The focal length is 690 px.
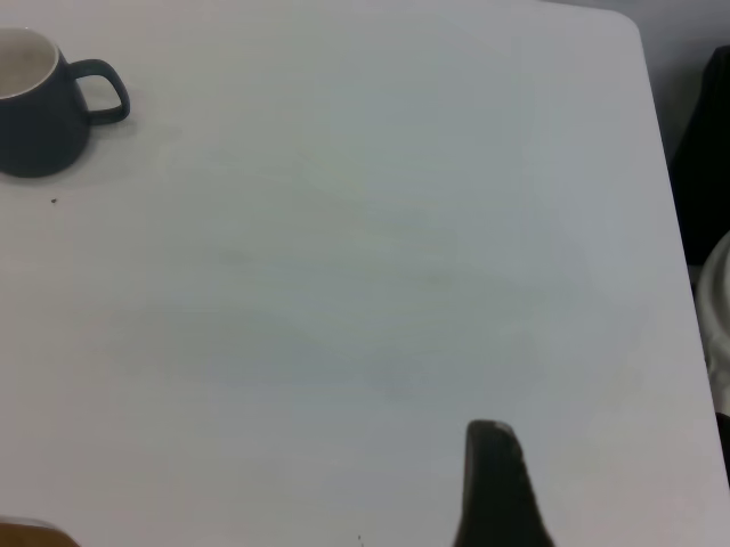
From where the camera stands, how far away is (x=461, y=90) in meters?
0.646

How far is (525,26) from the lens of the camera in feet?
2.287

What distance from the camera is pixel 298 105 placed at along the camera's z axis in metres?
0.623

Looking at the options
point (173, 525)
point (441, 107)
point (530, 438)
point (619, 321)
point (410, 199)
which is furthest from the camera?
point (441, 107)

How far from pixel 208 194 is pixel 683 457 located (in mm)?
405

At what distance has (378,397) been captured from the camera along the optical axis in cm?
48.8

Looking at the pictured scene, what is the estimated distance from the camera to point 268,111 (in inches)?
24.29

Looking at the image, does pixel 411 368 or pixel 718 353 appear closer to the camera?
pixel 411 368

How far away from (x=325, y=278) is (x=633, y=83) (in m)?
0.367

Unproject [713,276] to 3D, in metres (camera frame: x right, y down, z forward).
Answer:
(0.370, -0.003, 0.731)

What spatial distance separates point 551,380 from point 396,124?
0.863 ft

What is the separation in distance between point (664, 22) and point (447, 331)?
537mm

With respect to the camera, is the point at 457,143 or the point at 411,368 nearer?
the point at 411,368

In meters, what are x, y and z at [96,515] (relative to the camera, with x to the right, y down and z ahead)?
(-0.163, 0.148, 0.436)

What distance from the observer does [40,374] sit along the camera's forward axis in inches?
18.91

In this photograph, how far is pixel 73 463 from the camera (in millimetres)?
452

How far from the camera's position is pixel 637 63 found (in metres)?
0.681

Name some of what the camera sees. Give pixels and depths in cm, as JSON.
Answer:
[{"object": "grey cup", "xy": [41, 107], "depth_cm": 49.4}]
